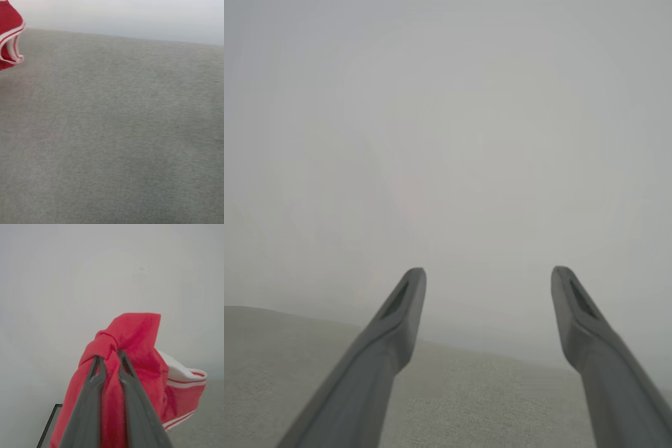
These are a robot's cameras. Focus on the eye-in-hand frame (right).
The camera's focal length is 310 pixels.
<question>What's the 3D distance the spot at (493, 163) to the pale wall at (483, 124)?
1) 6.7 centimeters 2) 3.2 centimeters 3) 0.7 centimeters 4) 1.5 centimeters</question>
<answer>1</answer>
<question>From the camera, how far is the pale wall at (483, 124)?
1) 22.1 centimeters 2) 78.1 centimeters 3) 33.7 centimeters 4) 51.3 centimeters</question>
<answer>4</answer>
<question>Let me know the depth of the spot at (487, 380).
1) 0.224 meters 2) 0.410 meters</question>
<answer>2</answer>
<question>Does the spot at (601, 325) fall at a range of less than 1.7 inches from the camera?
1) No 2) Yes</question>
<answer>1</answer>
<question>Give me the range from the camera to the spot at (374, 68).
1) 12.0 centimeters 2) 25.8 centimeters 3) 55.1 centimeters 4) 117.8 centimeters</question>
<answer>3</answer>
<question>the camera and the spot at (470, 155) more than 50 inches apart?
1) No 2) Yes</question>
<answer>1</answer>
